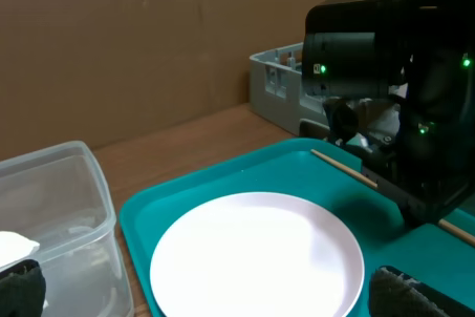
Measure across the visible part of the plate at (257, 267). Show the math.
True size ≈ 18.2 cm
Opposite edges: (150, 269), (363, 269)
Size in the image = 363 − 150 = 213 px
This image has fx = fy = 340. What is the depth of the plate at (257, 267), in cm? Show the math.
Depth = focal length × true size / size in the image = 340 × 18.2 / 213 = 29.1 cm
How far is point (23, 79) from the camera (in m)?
0.517
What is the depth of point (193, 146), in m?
0.565
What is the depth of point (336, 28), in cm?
23.3
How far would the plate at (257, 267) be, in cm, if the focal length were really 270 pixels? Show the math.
Depth = focal length × true size / size in the image = 270 × 18.2 / 213 = 23.1 cm
